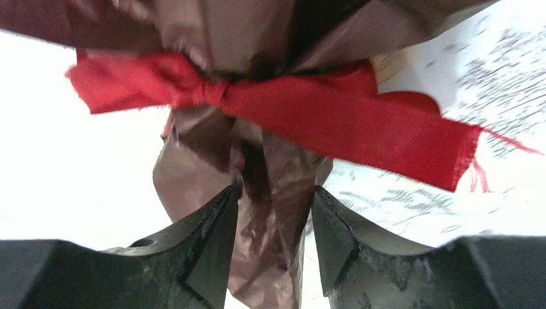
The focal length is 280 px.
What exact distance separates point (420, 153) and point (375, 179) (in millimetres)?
69

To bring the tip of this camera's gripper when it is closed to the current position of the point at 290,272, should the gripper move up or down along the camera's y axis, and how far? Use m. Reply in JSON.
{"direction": "down", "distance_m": 0.046}

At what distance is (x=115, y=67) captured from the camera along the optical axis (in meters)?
0.115

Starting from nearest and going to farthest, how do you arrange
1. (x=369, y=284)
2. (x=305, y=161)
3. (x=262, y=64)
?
(x=369, y=284)
(x=262, y=64)
(x=305, y=161)

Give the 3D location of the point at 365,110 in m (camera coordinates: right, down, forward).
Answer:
(0.032, -0.017, 0.098)

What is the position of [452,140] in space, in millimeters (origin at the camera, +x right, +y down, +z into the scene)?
(58, -6, 91)

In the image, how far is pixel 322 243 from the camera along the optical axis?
0.375 ft

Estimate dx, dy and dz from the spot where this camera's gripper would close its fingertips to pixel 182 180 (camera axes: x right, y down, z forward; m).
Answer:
(-0.055, -0.005, 0.017)

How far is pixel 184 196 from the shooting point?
173mm

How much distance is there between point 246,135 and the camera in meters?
0.131

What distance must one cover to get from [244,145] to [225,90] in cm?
3.4

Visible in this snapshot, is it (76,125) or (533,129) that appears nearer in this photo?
(533,129)

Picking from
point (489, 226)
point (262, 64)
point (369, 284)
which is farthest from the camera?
point (489, 226)

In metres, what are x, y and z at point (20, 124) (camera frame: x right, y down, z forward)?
(-0.270, -0.035, 0.291)

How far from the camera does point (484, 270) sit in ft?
0.101

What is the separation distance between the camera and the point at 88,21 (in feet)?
0.324

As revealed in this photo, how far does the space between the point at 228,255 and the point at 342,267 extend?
0.188 feet

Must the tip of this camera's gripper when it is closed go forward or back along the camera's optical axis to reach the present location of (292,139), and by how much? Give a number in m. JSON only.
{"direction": "back", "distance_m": 0.044}

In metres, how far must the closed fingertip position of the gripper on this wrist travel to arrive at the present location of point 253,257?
0.041

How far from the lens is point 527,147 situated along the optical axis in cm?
12.7

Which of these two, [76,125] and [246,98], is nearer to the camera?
[246,98]

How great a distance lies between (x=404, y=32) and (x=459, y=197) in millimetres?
96

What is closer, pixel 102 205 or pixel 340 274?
pixel 340 274

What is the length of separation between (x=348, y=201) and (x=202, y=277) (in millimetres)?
116

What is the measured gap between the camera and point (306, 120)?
0.103 meters

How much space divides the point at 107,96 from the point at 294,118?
8.5cm

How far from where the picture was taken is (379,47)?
0.105 meters
